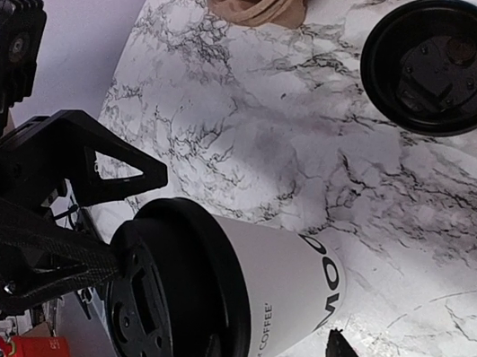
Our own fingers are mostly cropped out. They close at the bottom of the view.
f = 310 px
Horizontal and vertical move so the jaws point at the black lid at pixel <437, 58>? Report lengths in centimetres. A rough figure will do.

Right: 10 cm, then up: 9 cm

How far must the jaws travel forward to reach the level of the black lid at pixel <437, 58>? Report lengths in centimetres. A rough figure will do.

11 cm

